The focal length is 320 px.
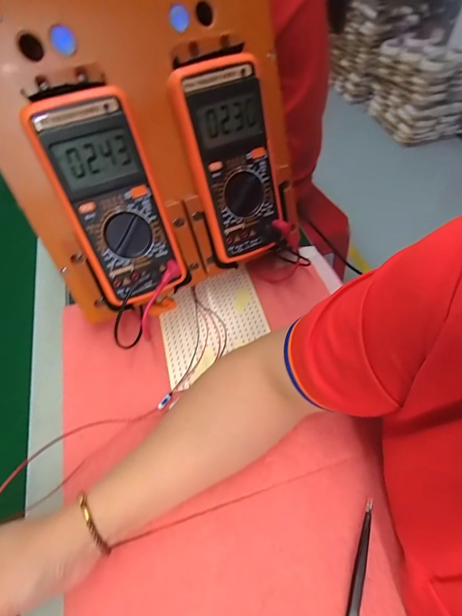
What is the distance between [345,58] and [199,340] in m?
2.449

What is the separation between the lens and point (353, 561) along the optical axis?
256 millimetres

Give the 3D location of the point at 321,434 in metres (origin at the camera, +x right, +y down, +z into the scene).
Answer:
(0.089, 0.124, 0.311)

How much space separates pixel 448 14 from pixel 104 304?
8.391ft

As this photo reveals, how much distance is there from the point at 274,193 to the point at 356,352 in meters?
0.209

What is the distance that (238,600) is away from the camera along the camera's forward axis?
245 mm

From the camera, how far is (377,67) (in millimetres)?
1860

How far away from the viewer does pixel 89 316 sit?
34.0 cm

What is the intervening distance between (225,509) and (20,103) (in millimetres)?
372

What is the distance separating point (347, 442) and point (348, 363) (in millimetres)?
132

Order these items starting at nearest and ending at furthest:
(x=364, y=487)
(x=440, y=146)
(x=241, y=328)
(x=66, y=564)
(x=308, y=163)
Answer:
(x=66, y=564) → (x=364, y=487) → (x=241, y=328) → (x=308, y=163) → (x=440, y=146)

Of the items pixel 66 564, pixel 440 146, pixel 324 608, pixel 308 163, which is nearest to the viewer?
pixel 66 564

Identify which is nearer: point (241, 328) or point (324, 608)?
point (324, 608)

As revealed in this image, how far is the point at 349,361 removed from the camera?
0.706ft

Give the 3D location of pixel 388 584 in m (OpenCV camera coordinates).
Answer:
(0.124, 0.217, 0.249)

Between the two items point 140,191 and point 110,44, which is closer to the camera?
point 140,191

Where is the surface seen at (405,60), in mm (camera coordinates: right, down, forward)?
(966, -1368, 1752)

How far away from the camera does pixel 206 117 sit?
0.951ft

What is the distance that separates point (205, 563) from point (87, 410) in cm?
17.9

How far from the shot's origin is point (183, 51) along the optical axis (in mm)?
268

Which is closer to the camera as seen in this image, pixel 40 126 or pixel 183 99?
pixel 40 126

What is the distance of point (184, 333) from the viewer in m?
0.381

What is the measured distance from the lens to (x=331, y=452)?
30.2 cm
